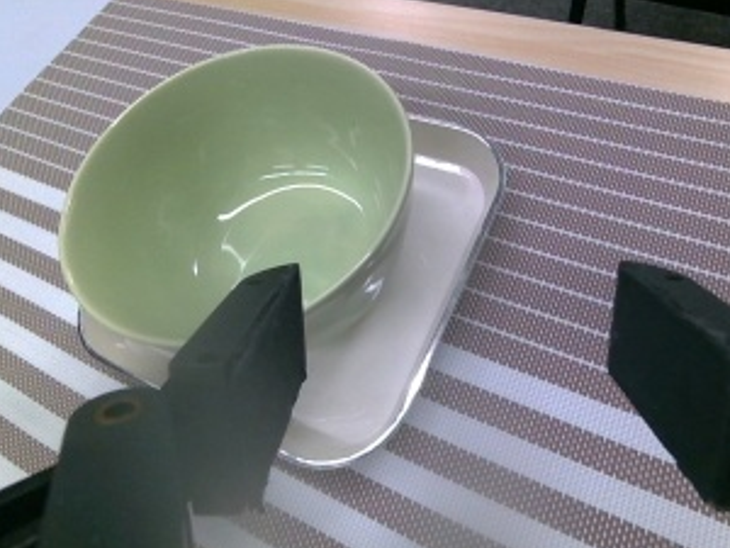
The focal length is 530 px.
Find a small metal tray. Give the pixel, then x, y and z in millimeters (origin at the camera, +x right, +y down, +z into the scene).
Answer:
[451,237], at (37, -16, 223)

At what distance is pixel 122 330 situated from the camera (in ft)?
0.523

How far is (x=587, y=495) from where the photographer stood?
169 mm

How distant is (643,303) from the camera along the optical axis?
86mm

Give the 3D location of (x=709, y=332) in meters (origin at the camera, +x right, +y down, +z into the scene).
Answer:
(0.049, 0.008, 0.071)

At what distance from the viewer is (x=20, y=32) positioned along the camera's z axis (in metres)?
0.381

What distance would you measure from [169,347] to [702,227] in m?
0.200

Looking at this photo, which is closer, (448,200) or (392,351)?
(392,351)

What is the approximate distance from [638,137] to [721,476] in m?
0.195

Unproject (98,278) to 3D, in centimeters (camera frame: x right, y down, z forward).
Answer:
(-8.7, 0.1, 18.2)

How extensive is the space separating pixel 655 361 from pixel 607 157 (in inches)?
6.60

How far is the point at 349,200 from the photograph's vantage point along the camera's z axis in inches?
9.08

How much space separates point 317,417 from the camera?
0.202 m

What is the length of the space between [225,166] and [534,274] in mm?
137

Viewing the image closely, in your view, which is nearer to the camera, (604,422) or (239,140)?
(604,422)

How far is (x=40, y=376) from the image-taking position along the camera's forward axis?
0.244 metres

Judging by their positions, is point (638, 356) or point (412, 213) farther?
point (412, 213)

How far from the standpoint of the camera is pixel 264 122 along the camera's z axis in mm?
222
